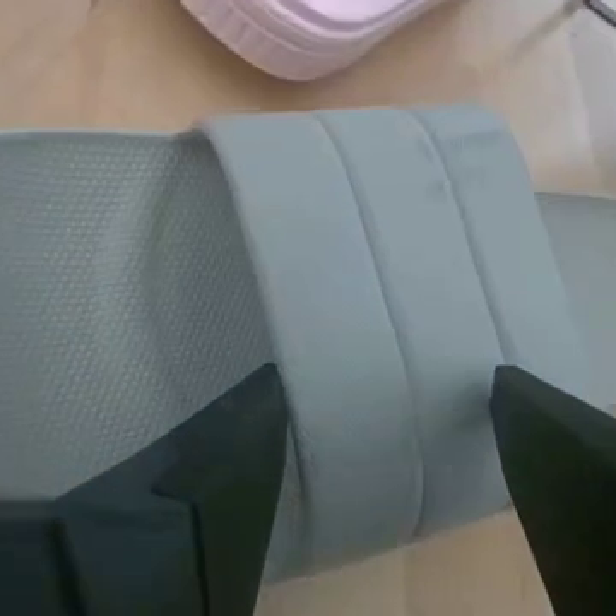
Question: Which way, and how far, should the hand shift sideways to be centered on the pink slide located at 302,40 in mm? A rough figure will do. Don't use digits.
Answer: twenty-two millimetres left

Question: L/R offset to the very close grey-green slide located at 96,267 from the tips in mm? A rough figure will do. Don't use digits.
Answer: fifty-seven millimetres left

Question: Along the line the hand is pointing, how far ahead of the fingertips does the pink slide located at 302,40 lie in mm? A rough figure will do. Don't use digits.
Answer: seventy-two millimetres

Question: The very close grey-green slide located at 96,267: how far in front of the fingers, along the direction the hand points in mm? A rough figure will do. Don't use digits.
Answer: six millimetres

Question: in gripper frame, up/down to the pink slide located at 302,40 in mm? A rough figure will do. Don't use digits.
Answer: seventy-one millimetres up

